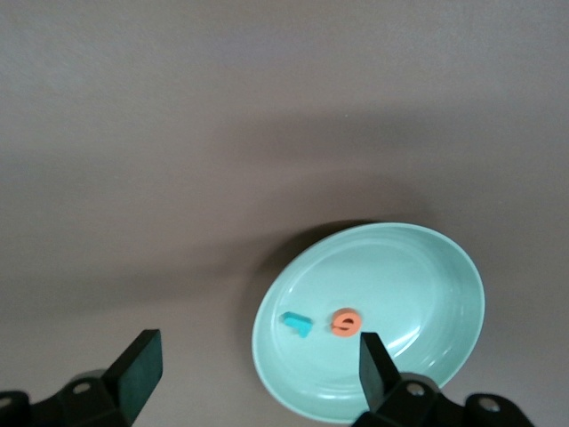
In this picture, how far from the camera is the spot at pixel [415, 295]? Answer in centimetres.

30 centimetres

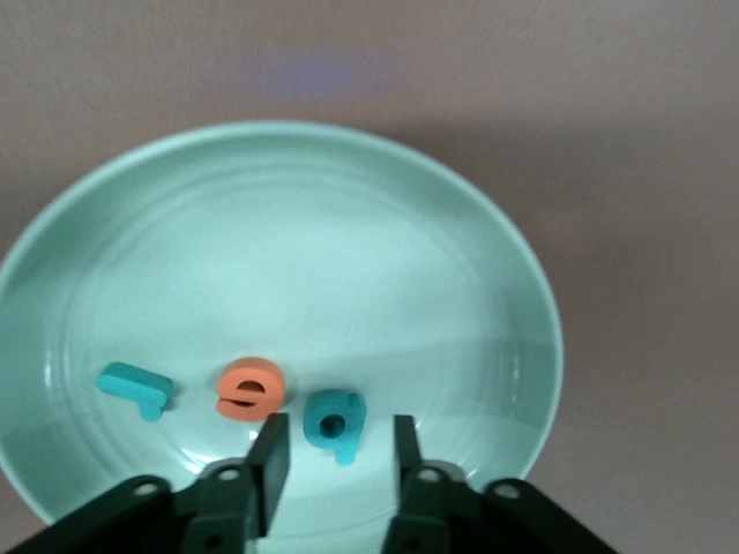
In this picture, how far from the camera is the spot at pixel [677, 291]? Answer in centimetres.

19 centimetres

